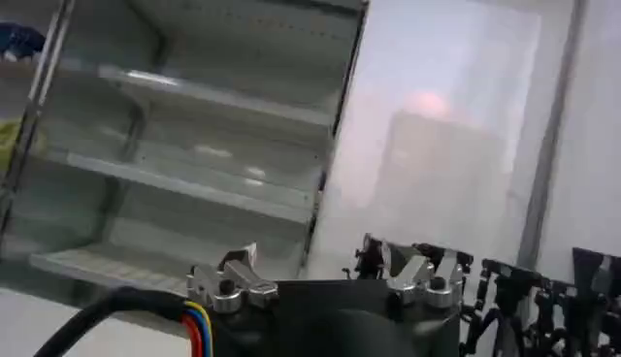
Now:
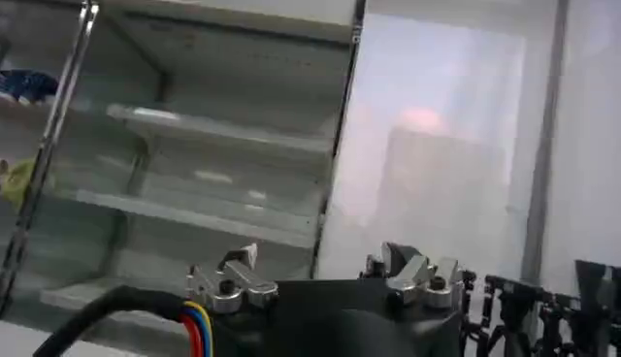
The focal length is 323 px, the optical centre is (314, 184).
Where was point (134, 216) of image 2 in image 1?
[128, 183]
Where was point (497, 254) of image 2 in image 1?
[494, 239]
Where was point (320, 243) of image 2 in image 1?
[317, 221]
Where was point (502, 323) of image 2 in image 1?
[496, 306]
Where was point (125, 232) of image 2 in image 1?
[119, 199]
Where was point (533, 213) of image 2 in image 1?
[534, 200]
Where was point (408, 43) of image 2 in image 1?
[419, 16]
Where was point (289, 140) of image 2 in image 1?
[290, 111]
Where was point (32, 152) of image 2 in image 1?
[18, 112]
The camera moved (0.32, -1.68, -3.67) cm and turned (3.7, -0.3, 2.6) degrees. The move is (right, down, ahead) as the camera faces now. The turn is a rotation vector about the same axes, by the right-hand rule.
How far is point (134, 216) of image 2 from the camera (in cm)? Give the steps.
Match in image 1: (128, 183)
Lens distortion: small
Corrected for the turn = (128, 183) rotated by (-3.7, 0.3, -2.6) degrees = (130, 212)
Shift in x = 130 − 134 = -4 px, too small to triangulate
Depth by eye ≈ 151.5 cm
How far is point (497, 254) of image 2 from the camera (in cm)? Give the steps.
Match in image 1: (494, 239)
Lens distortion: small
Corrected for the turn = (494, 239) rotated by (-3.7, 0.3, -2.6) degrees = (501, 252)
Shift in x = 501 − 497 = 4 px, too small to triangulate
Depth by eye ≈ 166.4 cm
